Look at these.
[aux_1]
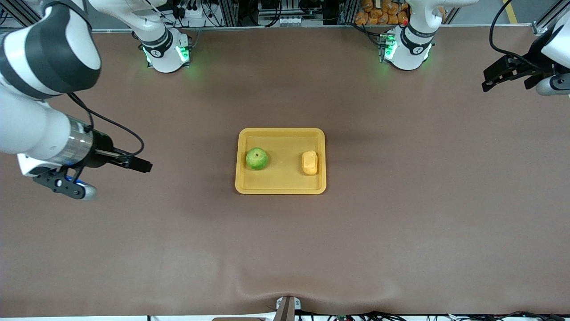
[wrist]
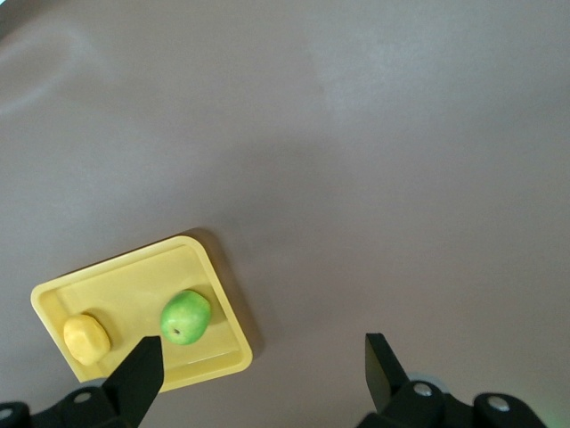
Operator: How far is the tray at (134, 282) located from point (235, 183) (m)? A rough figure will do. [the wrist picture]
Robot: 0.25 metres.
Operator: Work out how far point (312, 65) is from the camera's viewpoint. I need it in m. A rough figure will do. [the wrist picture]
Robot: 0.48 metres.
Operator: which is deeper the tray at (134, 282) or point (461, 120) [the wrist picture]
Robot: The tray at (134, 282).
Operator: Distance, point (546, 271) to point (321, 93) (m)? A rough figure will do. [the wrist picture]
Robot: 0.45 metres.
